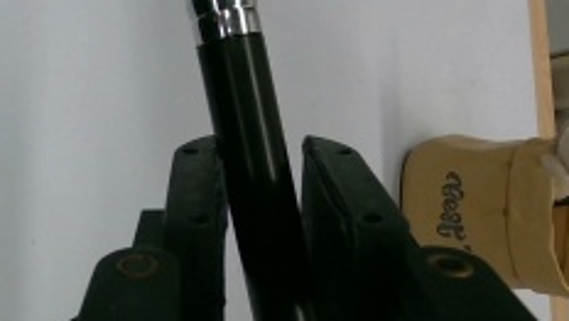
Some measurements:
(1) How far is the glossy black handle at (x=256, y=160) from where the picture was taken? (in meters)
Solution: 0.081 m
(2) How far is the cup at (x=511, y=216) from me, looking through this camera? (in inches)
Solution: 10.2 in
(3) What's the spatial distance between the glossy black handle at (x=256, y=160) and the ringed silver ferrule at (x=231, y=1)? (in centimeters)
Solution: 3.0 cm
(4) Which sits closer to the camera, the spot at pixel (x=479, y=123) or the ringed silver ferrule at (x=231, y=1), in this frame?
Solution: the ringed silver ferrule at (x=231, y=1)
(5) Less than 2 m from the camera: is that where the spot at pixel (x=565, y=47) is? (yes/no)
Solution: yes
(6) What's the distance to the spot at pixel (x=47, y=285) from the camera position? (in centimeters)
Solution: 16.3 cm
